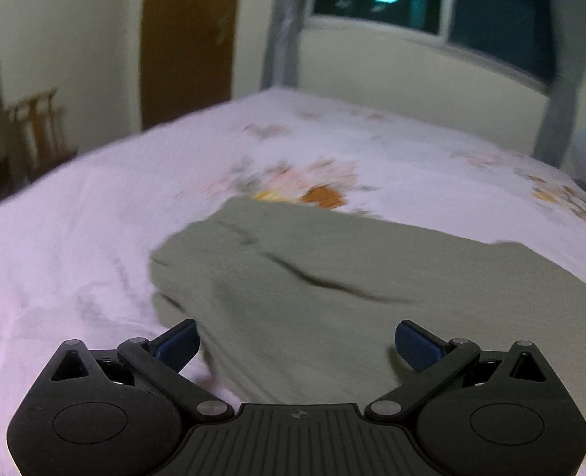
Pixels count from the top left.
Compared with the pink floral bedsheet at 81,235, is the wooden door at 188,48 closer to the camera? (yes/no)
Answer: No.
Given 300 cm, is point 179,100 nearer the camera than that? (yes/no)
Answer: Yes.
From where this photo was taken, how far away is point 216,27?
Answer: Approximately 151.2 cm.
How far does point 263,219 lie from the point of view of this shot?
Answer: Approximately 25.6 cm.
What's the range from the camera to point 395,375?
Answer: Approximately 13.6 cm.
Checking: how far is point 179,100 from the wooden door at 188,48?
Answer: Approximately 38.7 cm.
